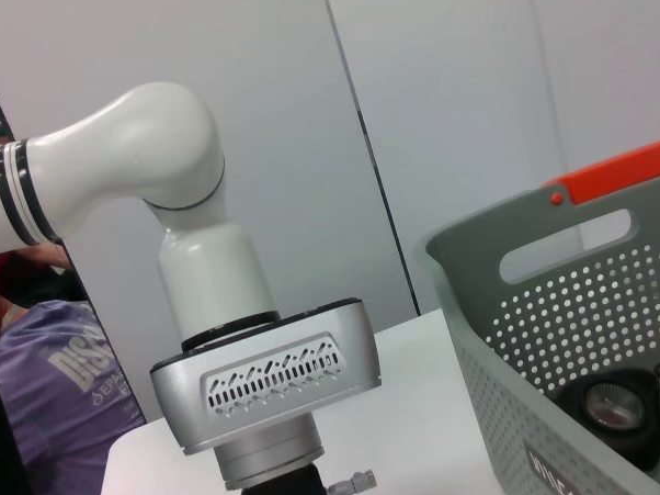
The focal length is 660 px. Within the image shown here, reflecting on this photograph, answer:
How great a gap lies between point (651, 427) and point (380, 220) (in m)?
0.453

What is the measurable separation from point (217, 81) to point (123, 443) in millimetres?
423

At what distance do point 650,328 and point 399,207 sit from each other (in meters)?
0.364

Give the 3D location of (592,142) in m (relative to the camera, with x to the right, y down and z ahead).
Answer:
(0.296, -0.119, 0.755)

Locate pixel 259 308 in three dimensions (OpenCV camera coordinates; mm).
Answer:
(-42, 36, 393)

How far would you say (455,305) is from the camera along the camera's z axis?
0.406 meters

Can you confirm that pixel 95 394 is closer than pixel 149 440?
No

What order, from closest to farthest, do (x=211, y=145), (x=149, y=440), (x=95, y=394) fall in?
(x=211, y=145) < (x=149, y=440) < (x=95, y=394)

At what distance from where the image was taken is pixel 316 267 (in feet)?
2.789

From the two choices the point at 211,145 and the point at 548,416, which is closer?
the point at 548,416

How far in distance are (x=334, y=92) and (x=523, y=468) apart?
1.695 feet

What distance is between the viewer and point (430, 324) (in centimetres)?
78.0

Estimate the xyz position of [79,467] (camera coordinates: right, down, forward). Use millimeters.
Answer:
(-446, 391, 1194)

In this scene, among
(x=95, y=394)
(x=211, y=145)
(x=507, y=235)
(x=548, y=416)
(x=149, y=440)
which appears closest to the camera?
(x=548, y=416)

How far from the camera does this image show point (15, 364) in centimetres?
117.4

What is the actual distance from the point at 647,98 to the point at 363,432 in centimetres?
43.0

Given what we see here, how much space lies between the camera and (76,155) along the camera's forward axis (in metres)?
0.367

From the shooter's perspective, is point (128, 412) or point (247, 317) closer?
point (247, 317)

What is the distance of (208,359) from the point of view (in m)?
0.346

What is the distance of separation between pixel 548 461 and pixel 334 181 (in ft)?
1.736

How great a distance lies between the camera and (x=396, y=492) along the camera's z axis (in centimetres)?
52.7

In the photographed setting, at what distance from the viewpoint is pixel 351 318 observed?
357 millimetres

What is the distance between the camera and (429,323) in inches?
30.81
